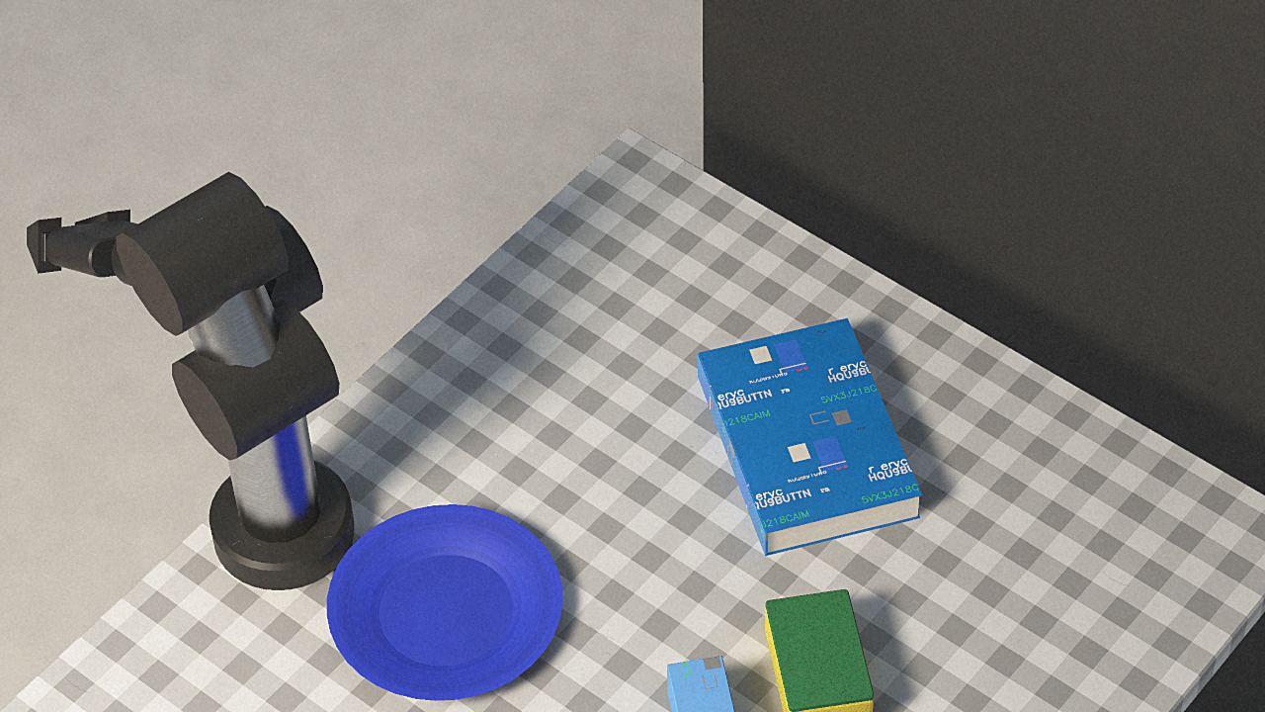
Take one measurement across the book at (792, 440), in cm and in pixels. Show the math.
Real size ~ 13.5 cm
Edges: (731, 464), (885, 406)
Apparent size = sqrt((885 - 731)**2 + (464 - 406)**2) = 165 px
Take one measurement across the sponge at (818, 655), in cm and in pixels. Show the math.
Real size ~ 6.8 cm
Edges: (773, 666), (861, 646)
Apparent size = sqrt((861 - 773)**2 + (666 - 646)**2) = 90 px
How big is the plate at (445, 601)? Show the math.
Real size ~ 18.1 cm
Edges: (329, 625), (559, 579)
Apparent size = sqrt((559 - 329)**2 + (625 - 579)**2) = 235 px
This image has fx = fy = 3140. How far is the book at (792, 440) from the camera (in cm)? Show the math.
Depth = focal length * real size / apparent size = 3140 * 13.5 / 165 = 256.9 cm
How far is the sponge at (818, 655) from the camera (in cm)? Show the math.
Depth = focal length * real size / apparent size = 3140 * 6.8 / 90 = 237.2 cm
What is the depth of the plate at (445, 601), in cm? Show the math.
Depth = focal length * real size / apparent size = 3140 * 18.1 / 235 = 241.8 cm
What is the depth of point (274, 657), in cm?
242.1
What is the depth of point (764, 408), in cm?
252.2
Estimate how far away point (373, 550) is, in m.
2.465
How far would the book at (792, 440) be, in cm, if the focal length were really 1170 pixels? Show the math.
Depth = focal length * real size / apparent size = 1170 * 13.5 / 165 = 95.7 cm
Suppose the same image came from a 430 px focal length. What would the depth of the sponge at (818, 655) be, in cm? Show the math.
Depth = focal length * real size / apparent size = 430 * 6.8 / 90 = 32.5 cm
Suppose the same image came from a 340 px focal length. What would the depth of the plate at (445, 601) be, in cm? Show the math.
Depth = focal length * real size / apparent size = 340 * 18.1 / 235 = 26.2 cm
